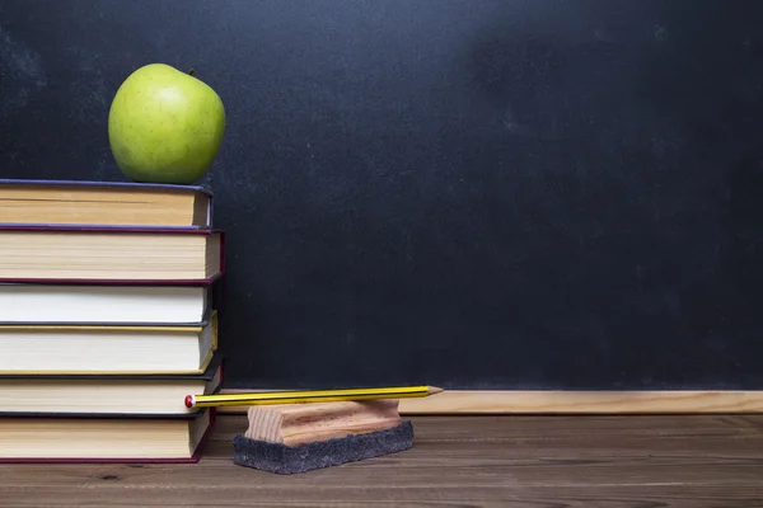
Operator: For a two-finger grasp, how wide is the yellow pencil?
Robot: 7 millimeters.
Operator: Give the 3D distance separating the yellow pencil seen at column 308, row 395 and the eraser black felt pad seen at column 321, row 450.
Robot: 38 millimeters.
Operator: Give me the width of the green apple, please.
Robot: 78 millimeters.
Operator: What size is the yellow pencil along its longest edge?
Robot: 169 millimeters.
Operator: Depth reading at the yellow pencil?
Robot: 983 millimeters.
